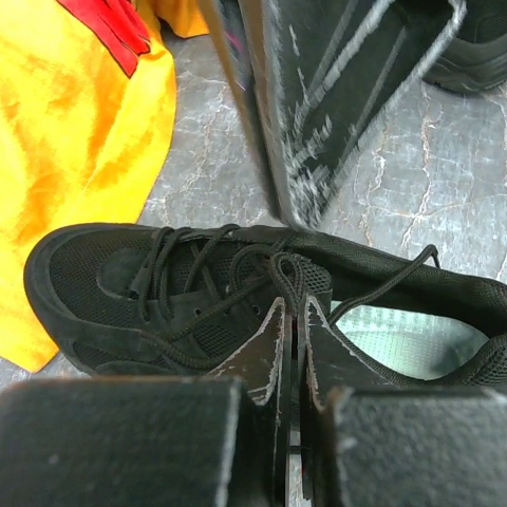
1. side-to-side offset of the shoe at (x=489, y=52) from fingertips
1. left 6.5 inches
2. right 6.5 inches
2. right 6.5 inches
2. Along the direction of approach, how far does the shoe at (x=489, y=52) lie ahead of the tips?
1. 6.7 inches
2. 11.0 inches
2. 11.0 inches
